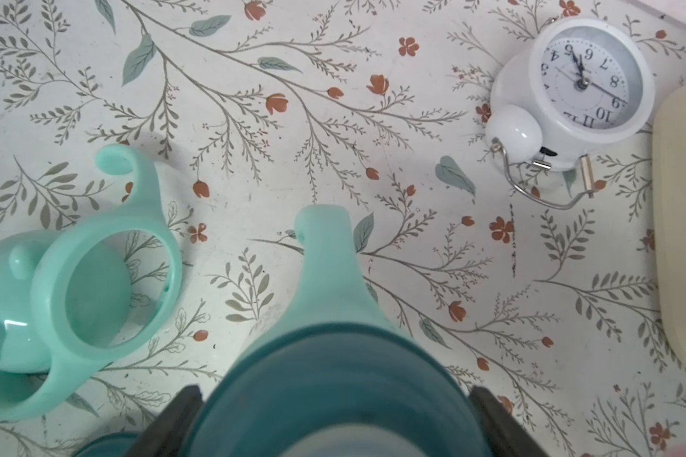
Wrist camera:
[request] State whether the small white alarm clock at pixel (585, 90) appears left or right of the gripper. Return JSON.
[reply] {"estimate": "right"}
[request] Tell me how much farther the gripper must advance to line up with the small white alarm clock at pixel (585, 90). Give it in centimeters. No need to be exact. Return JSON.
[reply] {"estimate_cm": 18}
